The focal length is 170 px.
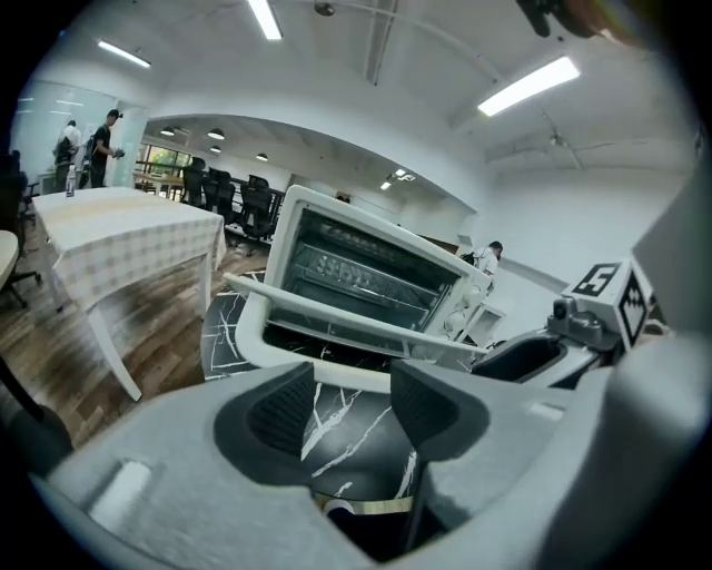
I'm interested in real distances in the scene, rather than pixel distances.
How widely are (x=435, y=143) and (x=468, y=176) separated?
870mm

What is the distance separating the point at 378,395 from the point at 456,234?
396.1 cm

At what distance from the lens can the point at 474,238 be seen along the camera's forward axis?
2788 mm

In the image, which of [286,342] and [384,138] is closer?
[286,342]

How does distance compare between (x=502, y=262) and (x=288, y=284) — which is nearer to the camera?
(x=288, y=284)

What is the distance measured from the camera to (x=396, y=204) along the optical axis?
14.655 feet

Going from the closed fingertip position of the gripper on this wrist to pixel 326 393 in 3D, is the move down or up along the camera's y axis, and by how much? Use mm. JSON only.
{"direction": "down", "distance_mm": 132}

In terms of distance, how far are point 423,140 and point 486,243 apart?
83.75 inches

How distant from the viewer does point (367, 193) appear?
433.6cm

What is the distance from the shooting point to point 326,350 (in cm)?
33.2

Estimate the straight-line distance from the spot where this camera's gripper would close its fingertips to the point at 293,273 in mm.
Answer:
243

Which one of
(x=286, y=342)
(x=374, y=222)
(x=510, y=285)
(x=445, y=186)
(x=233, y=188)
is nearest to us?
(x=374, y=222)

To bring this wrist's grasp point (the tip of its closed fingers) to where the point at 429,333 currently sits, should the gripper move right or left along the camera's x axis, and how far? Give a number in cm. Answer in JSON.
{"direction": "right", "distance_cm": 16.1}

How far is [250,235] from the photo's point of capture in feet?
6.971

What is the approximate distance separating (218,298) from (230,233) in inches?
127.39

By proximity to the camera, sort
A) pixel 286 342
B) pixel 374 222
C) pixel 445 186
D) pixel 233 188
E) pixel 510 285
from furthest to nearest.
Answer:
pixel 445 186
pixel 510 285
pixel 233 188
pixel 286 342
pixel 374 222

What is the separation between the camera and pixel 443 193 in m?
2.726

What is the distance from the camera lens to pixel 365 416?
22.7 cm

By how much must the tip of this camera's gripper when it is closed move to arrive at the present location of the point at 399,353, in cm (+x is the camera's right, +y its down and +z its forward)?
(9.8, 11.7, 25.9)

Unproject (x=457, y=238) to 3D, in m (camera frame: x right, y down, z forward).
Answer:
(2.242, -0.925, 3.264)

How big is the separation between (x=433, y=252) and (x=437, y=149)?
3286 millimetres

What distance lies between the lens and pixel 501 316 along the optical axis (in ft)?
6.588

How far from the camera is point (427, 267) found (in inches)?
13.65

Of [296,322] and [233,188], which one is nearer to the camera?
[296,322]

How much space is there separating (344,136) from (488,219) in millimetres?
2974

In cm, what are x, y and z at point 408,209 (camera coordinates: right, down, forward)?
(151.6, -200.4, 437.7)

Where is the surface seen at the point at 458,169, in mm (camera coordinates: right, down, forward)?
(1881, -2017, 2417)
